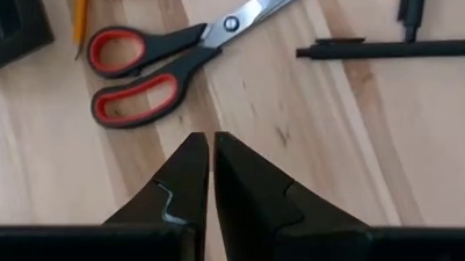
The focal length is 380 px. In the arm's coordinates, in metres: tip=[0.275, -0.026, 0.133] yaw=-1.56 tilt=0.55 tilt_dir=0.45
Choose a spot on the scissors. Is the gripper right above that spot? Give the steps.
Scissors: pixel (196, 58)
Spot straight below the gripper: (254, 146)
Error right in the image: about -0.036 m
Error up in the image: about 0.059 m
Image right, in the arm's axes = (cos(yaw), sin(yaw)) = (cos(-1.56), sin(-1.56)) = (0.011, -1.000)
Image up, in the arm's axes = (-sin(yaw), cos(yaw)) = (1.000, 0.011)
Move = error right * image right + error up * image up = -0.036 * (0.011, -1.000) + 0.059 * (1.000, 0.011) = (0.059, 0.037) m
New position = tip + move = (0.275, -0.026) + (0.059, 0.037) = (0.334, 0.011) m
Distance to move = sqrt(0.059^2 + 0.037^2) = 0.070 m
Lined up (within 0.02 m)? 0.070 >= 0.02, so no
